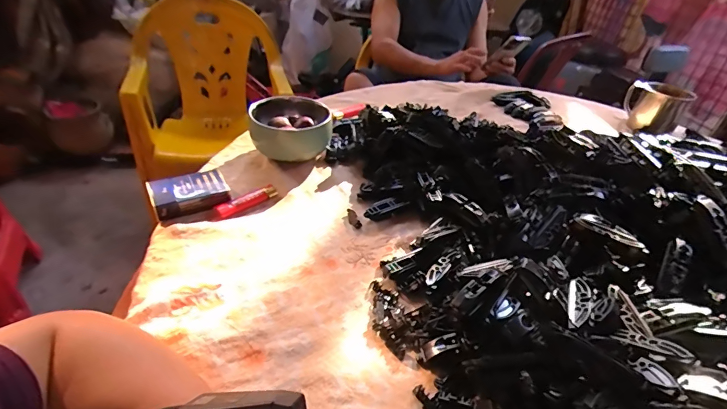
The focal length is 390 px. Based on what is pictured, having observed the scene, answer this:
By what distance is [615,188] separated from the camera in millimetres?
505

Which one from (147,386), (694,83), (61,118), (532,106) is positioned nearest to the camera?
(147,386)

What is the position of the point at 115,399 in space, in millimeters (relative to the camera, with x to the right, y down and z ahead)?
(-156, 123, 246)

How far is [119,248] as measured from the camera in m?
1.491

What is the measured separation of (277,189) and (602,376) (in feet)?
1.348

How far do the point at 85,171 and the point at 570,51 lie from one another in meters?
2.140

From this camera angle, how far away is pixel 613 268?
1.382ft

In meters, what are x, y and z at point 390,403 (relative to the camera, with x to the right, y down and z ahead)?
(0.023, 0.163, 0.322)

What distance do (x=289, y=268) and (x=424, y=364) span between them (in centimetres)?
17.0

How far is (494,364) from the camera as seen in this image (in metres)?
0.321

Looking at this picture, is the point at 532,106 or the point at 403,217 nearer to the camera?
the point at 403,217

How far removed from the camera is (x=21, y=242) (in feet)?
4.308

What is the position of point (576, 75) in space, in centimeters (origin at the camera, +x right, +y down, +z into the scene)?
(117.2, -70.7, 215.2)

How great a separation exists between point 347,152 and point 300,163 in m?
0.076

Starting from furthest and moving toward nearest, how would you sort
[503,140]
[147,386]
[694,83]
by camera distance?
[694,83]
[503,140]
[147,386]

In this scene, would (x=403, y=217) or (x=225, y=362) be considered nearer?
(x=225, y=362)

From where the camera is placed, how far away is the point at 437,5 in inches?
55.81

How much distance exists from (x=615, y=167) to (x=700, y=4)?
2336mm

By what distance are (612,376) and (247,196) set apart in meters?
0.430

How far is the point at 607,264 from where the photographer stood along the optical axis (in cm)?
42.6

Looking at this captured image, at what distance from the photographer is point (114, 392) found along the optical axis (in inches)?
9.79

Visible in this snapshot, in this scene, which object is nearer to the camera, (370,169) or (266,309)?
(266,309)

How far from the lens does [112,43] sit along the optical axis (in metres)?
1.973
